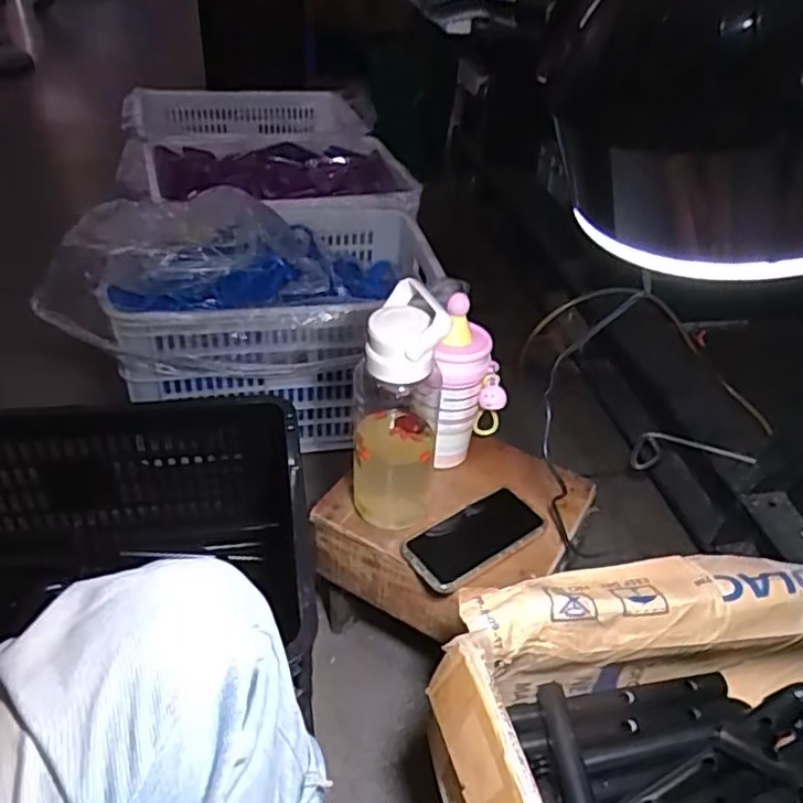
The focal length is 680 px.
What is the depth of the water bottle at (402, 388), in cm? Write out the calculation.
Opposite edges: (412, 277), (379, 528)
Actual size ~ 27.4 cm
Size in pixels = sqrt((412 - 379)**2 + (528 - 277)**2) = 253 px
Distance from the camera = focal length * actual size / size in pixels = 680 * 27.4 / 253 = 73.6 cm
